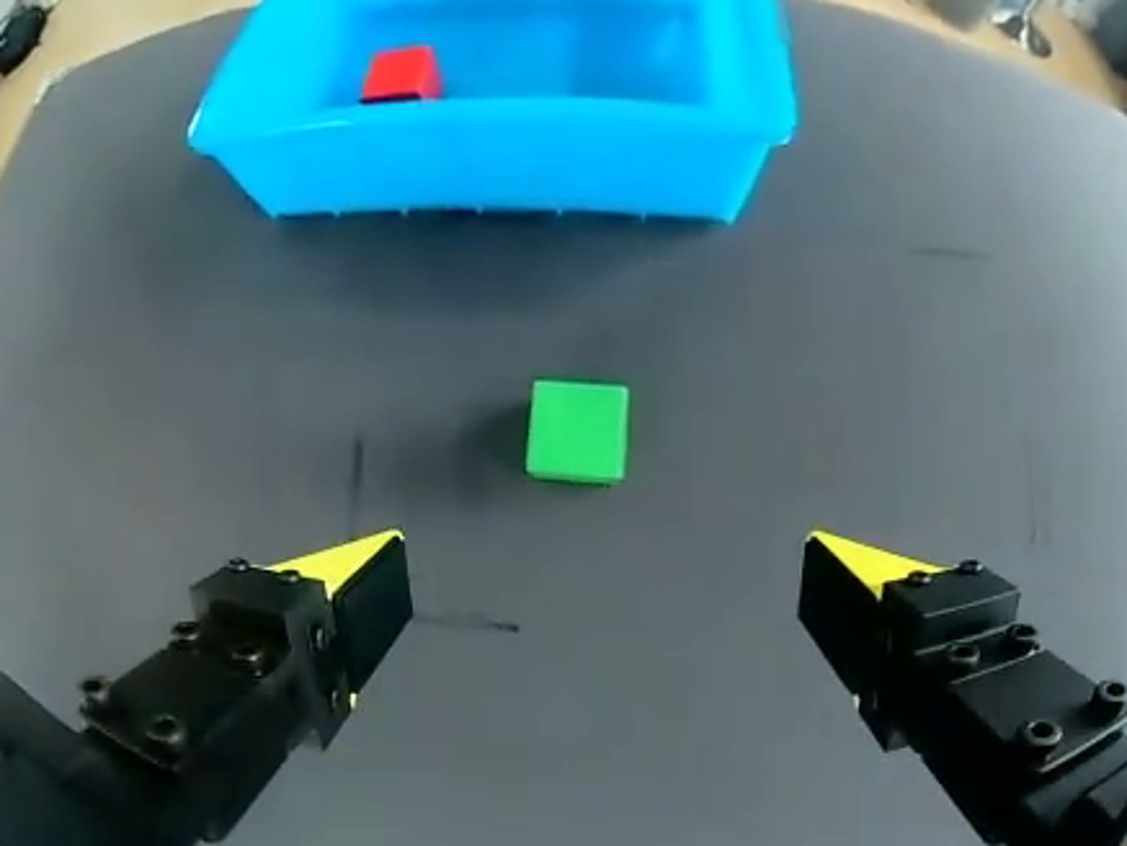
Q: 0.013 m of clearance, enough for the green cube at (578,429)? Format: JSON
A: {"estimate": false}
Q: Say how far the blue plastic box at (501,179) is from the green cube at (578,429). [m] Format: JSON
A: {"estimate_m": 0.099}
Q: camera to the red cube at (401,73) distance pls
[m] Format: JSON
A: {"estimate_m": 0.207}
